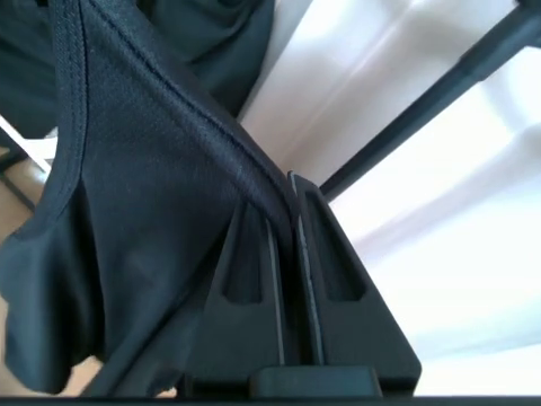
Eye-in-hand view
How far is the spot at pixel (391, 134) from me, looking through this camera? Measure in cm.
about 30.2 cm
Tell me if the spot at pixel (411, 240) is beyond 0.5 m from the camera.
yes
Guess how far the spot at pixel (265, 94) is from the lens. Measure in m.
about 0.612 m
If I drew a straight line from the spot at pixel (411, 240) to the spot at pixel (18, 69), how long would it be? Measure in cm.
about 64.5 cm
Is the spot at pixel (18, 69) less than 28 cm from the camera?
no
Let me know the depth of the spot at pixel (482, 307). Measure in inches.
about 23.9 in
